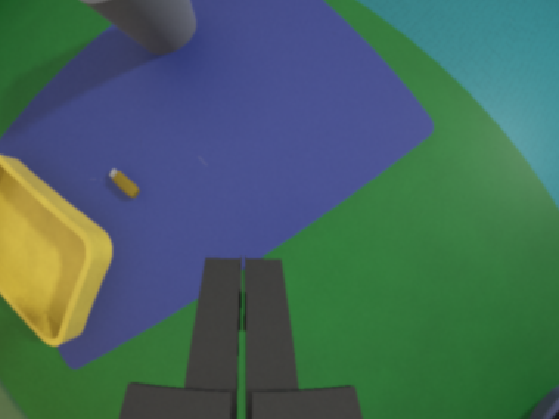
distance from camera to the plug at pixel column 124, row 183 - 24.1 cm
sensor-to-tray at pixel column 37, row 250 distance - 24.8 cm
camera distance difference the point at column 11, row 164 vs the cup at pixel column 149, row 0 - 6.2 cm
the point at column 556, row 143 depth - 97.2 cm
the point at column 89, row 137 camera range - 25.3 cm
direct distance the plug at pixel column 124, row 183–the cup at pixel column 149, row 0 - 15.4 cm
depth to the point at column 14, row 140 - 26.1 cm
the point at column 19, row 382 depth (from camera) - 24.9 cm
